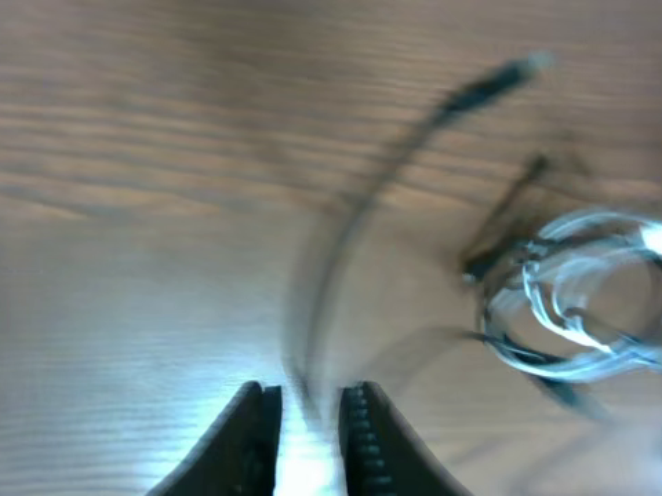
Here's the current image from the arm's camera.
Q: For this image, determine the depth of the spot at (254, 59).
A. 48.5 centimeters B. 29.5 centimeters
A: B. 29.5 centimeters
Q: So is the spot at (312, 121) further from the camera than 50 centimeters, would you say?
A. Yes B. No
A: B. No
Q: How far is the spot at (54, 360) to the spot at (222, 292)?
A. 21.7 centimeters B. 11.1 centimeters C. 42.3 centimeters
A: B. 11.1 centimeters
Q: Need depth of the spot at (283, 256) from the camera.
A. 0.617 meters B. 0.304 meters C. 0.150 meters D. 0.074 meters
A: B. 0.304 meters
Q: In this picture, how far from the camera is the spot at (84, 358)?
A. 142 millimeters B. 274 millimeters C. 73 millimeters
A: B. 274 millimeters
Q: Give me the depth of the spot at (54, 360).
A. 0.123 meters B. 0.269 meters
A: B. 0.269 meters
